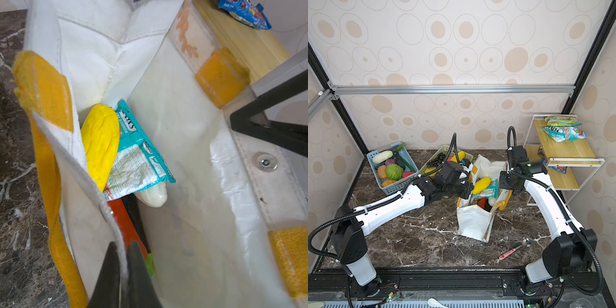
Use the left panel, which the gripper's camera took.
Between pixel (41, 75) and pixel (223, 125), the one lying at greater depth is pixel (223, 125).
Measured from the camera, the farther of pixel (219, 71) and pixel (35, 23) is pixel (219, 71).
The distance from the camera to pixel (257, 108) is 5.8 inches.
